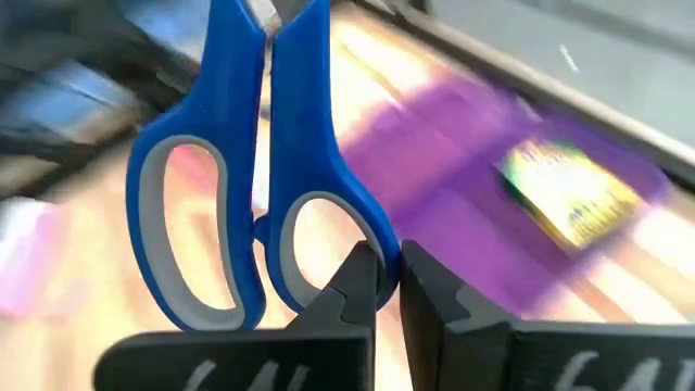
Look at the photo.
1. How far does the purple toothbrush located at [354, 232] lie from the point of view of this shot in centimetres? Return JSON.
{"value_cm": null}
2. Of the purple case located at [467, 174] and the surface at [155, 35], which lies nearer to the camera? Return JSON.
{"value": "purple case located at [467, 174]"}
